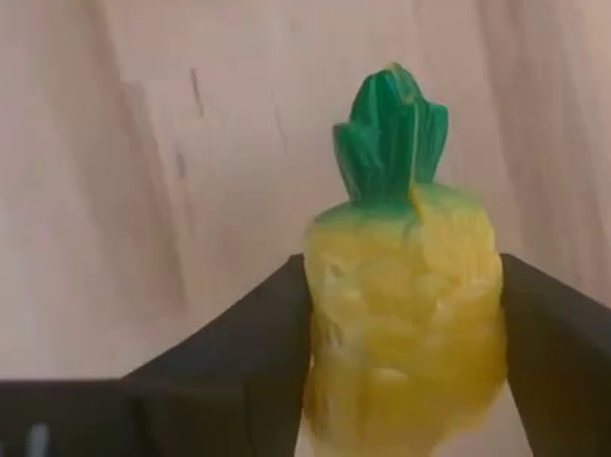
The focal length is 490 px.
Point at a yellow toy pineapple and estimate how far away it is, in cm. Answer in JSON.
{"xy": [405, 381], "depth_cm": 8.4}
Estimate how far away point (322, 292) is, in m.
0.09
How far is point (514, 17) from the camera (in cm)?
16.0
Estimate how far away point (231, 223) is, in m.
0.16
